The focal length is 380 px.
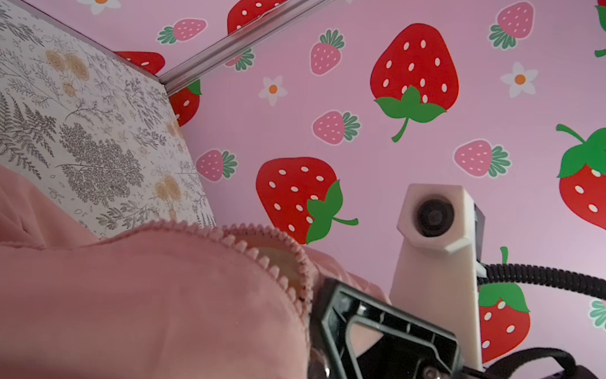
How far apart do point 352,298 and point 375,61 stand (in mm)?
692

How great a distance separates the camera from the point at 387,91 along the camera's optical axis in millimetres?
739

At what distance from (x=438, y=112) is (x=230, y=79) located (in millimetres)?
432

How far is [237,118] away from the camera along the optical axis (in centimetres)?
80.2

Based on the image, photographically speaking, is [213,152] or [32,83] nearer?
[32,83]

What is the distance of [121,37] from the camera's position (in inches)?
25.24

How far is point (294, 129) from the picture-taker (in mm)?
776

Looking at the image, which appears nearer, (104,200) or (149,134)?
(104,200)

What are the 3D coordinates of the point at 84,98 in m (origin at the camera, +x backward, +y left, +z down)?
(-0.498, 0.291, -0.115)

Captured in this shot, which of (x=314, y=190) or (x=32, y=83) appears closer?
(x=32, y=83)

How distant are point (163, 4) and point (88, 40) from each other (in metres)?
0.130

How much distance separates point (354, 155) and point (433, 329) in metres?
0.612

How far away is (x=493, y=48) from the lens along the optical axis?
699mm

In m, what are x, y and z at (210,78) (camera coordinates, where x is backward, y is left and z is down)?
(-0.818, 0.204, -0.228)

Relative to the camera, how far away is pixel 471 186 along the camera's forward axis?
704mm

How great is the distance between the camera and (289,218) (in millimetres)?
775

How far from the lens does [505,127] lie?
27.27 inches
